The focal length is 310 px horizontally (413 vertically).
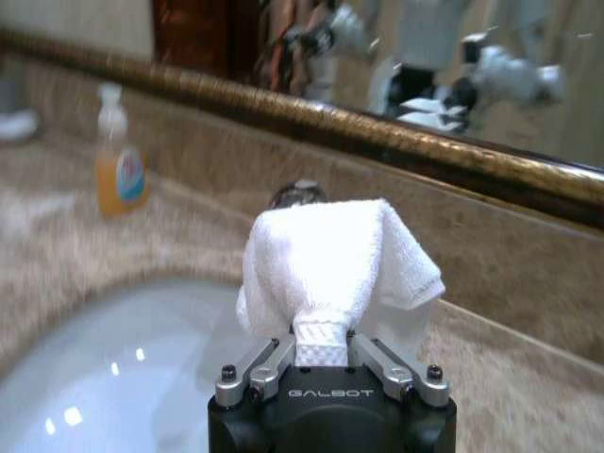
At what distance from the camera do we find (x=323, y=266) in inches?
7.22

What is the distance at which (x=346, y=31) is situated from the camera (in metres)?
0.942

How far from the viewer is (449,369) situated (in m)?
0.335

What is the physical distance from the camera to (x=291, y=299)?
18.4 centimetres

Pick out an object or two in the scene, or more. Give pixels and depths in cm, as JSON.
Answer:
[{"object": "towel", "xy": [330, 270], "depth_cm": 18.2}]

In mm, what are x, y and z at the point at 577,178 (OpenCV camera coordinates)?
(284, -43, 315)

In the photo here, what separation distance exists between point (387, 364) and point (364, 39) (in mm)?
1036

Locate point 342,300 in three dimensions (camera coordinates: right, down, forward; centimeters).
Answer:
(2.1, 2.8, 17.2)

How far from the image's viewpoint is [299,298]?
179mm

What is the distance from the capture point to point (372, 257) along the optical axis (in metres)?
0.187

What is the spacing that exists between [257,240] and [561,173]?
1.080ft

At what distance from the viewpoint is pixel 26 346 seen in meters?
0.326

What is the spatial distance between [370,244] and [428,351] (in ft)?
0.713

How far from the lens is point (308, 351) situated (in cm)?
15.9
